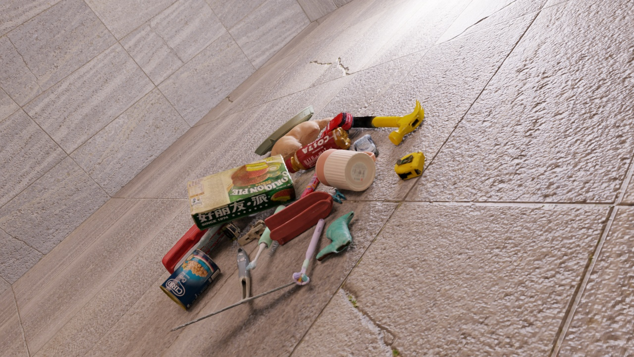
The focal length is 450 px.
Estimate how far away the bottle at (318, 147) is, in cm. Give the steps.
Edge pixels: (287, 168), (348, 135)
Real size ≈ 17.5 cm
Apparent size = √((348 − 287)² + (168 − 135)²) = 69 px
Depth = focal length × real size / apparent size = 450 × 17.5 / 69 = 114.1 cm
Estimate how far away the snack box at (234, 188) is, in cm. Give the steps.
Edge pixels: (190, 208), (290, 176)
Real size ≈ 25.0 cm
Apparent size = √((290 − 190)² + (208 − 176)²) = 105 px
Depth = focal length × real size / apparent size = 450 × 25.0 / 105 = 107.1 cm
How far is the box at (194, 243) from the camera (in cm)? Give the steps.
Edge pixels: (216, 225), (172, 273)
Real size ≈ 15.8 cm
Apparent size = √((216 − 172)² + (273 − 225)²) = 65 px
Depth = focal length × real size / apparent size = 450 × 15.8 / 65 = 109.4 cm
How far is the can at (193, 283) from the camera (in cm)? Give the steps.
Edge pixels: (210, 257), (171, 299)
Real size ≈ 12.3 cm
Apparent size = √((210 − 171)² + (299 − 257)²) = 57 px
Depth = focal length × real size / apparent size = 450 × 12.3 / 57 = 97.1 cm
